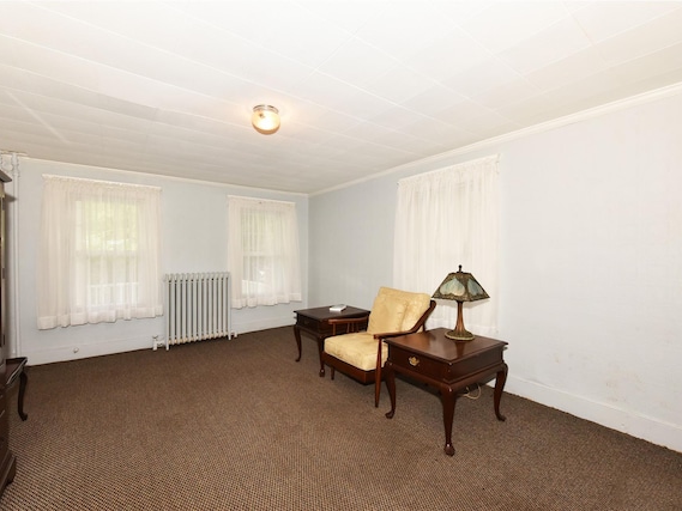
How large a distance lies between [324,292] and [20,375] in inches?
146

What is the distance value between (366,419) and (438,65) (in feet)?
8.36

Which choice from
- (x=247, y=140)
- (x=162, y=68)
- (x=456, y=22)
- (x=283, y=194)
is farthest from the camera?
(x=283, y=194)

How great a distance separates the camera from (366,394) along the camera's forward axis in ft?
10.0

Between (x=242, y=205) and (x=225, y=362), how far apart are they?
238 centimetres

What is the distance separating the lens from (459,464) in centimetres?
206

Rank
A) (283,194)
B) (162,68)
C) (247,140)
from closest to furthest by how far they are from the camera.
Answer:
(162,68), (247,140), (283,194)

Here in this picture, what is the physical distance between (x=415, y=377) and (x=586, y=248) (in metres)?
1.70

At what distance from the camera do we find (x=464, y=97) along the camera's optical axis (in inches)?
90.7

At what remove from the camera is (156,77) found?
78.5 inches

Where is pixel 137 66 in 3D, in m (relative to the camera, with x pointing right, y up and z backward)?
(-1.18, 1.10, -1.88)

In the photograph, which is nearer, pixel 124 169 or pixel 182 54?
pixel 182 54

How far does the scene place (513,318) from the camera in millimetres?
3035

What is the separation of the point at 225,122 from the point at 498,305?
294cm

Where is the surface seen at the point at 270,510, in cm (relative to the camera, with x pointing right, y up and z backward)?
(-37, -133, -169)

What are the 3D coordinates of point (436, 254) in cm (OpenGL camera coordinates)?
(105, 1, -358)

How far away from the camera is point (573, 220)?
2.67 metres

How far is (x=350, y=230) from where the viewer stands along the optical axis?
493 cm

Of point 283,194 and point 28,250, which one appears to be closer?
point 28,250

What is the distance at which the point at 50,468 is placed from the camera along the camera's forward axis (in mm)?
2000

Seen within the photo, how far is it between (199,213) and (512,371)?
4.44 m

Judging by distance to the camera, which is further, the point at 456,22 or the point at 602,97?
the point at 602,97

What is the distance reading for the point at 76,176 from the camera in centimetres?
396
